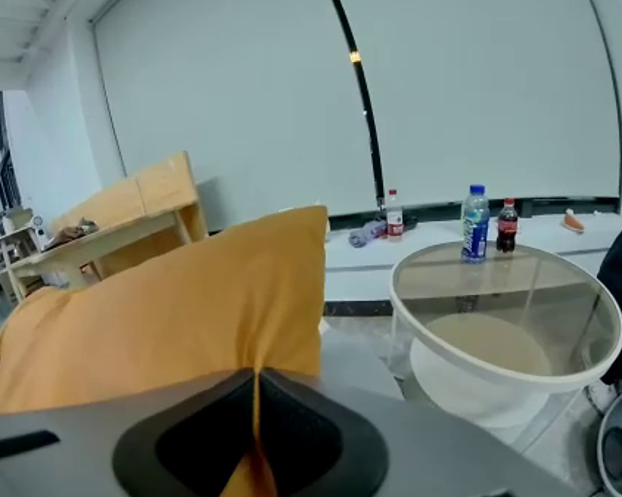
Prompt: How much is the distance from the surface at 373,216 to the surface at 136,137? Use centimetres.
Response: I get 165.3 centimetres.

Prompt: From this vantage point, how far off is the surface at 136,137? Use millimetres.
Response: 1152 millimetres.

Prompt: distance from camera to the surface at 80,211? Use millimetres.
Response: 1140 millimetres.

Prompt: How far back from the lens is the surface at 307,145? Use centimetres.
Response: It's about 107.2 centimetres away.

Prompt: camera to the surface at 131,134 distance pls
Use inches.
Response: 45.1 inches or so.

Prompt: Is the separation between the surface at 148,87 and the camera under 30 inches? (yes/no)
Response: no

